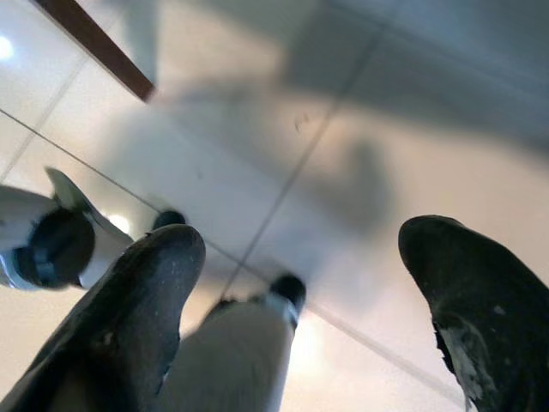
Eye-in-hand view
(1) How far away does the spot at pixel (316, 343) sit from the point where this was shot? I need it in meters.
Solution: I'd estimate 0.61m.
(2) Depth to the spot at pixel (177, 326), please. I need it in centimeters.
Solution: Estimated at 9cm.
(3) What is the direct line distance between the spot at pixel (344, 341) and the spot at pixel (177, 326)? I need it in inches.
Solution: 23in or so.
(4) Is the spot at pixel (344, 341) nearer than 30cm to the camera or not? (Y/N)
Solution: N
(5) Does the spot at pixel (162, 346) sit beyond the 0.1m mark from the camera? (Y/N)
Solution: N
